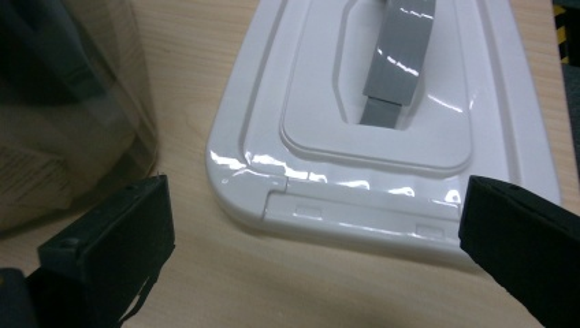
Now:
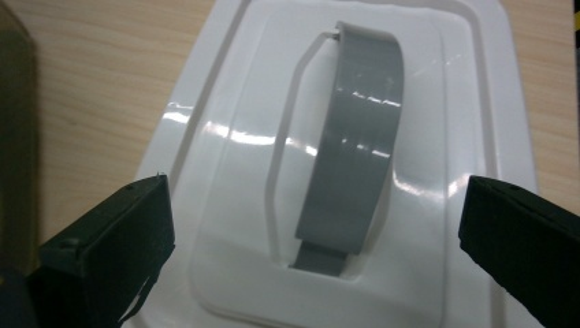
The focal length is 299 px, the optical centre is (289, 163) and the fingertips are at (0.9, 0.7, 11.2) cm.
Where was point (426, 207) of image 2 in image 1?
[451, 86]
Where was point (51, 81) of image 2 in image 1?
[144, 25]
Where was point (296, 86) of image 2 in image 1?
[345, 22]
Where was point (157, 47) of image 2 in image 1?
[229, 2]
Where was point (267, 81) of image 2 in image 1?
[322, 19]
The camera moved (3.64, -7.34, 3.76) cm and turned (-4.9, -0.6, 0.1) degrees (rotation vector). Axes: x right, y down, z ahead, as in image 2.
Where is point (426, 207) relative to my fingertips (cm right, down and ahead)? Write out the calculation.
In image 1: (451, 86)
Lens distortion: small
Corrected for the turn = (451, 86) rotated by (4.9, 0.6, -0.1) degrees = (459, 57)
Shift in y = 57 - 207 = -150 px
Pixels from centre = 57 - 163 = -106 px
Depth = (focal length × move down - pixels from centre × move ahead) / shift = (299 × (-7.34) - (-106) × 3.76) / (-150) = (-2194.66 - (-398.56)) / (-150) = -1796.1 / (-150) = 12.0 cm
Right of the camera = (x - centre x) × depth / focal length = (426 - 289) × 12.0 / 299 = 5.5 cm
Down from the camera = (y - centre y) × depth / focal length = (207 - 163) × 12.0 / 299 = 1.8 cm
Offset = (right, down, depth) - fingertips = (5.5, 1.8, 12.0) - (0.9, 0.7, 11.2) = (4.6, 1.1, 0.8) cm
If I closed now, would that point be between the fingertips? maybe
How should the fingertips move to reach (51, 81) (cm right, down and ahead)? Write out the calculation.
In image 1: (144, 25)
Lens distortion: small
Corrected for the turn = (144, 25) rotated by (4.9, 0.6, -0.1) degrees = (141, -6)
Shift in x = 141 - 51 = 90 px
Pixels from centre = 141 - 289 = -148 px
Depth = (focal length × move right - pixels from centre × move ahead) / shift = (299 × 3.64 - (-148) × 3.76) / 90 = (1088.36 - (-556.48)) / 90 = 1644.84 / 90 = 18.3 cm
Right of the camera ≈ -14.8 cm
Down from the camera ≈ -5.1 cm
Offset = (right, down, depth) - fingertips = (-14.8, -5.1, 18.3) - (0.9, 0.7, 11.2) = (-15.7, -5.8, 7.1) cm
If I closed now, would that point be between the fingertips? no
